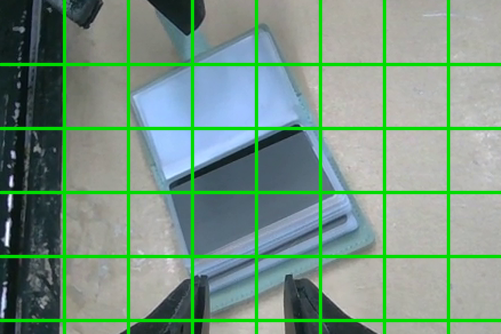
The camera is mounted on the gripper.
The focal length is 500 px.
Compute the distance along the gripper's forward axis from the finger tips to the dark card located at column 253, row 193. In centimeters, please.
11.6 centimetres
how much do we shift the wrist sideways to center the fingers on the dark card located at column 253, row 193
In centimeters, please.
0.4 centimetres to the right
